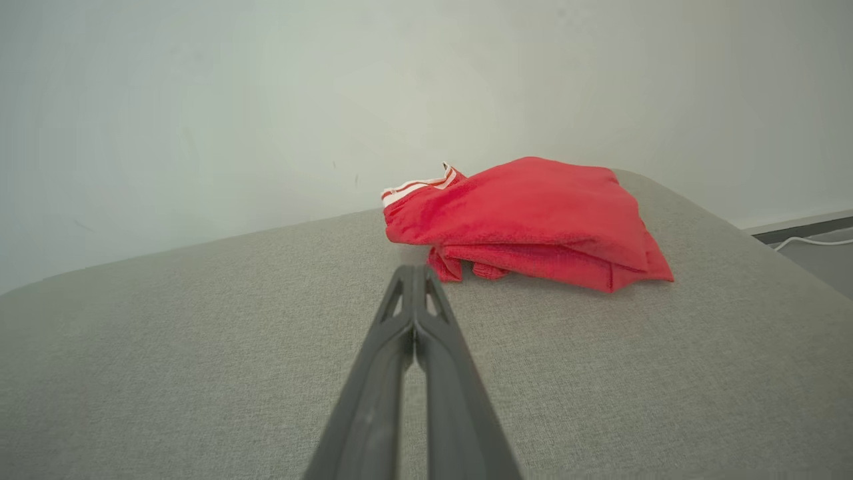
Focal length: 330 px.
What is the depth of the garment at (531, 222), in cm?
26.1
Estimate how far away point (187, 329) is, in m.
0.289
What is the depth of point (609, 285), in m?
0.242
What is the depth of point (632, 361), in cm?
20.8
